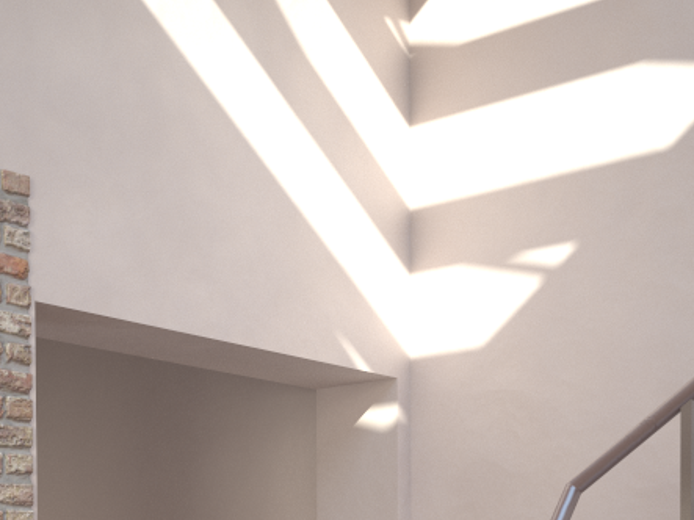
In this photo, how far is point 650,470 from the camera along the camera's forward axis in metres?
4.89

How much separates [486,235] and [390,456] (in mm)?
864

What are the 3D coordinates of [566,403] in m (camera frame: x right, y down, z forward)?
(0.77, 0.50, 5.14)

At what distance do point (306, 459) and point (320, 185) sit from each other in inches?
45.5

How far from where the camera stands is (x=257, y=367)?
5.20m

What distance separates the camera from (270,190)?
16.5 ft

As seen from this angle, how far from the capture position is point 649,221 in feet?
16.7

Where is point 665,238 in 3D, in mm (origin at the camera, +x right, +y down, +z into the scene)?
(1052, -48, 5051)

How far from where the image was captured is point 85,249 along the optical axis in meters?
4.28

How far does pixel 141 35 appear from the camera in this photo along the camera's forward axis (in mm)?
4641

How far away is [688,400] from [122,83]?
1921 millimetres

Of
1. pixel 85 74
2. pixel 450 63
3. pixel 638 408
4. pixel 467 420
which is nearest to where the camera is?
pixel 85 74

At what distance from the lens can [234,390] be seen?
6.08 metres

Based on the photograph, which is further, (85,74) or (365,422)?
(365,422)

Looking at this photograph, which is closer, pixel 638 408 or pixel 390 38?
pixel 638 408

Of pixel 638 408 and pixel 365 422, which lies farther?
pixel 365 422

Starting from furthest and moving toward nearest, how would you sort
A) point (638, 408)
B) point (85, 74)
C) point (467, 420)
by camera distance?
point (467, 420)
point (638, 408)
point (85, 74)

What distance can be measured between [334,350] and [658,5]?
1537 mm

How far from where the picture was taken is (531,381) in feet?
17.2

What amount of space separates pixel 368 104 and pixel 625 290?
1.20 m

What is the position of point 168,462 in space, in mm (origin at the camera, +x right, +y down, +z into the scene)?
(-778, 861, 6245)

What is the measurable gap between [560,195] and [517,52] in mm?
563

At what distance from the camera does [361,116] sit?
5529 millimetres
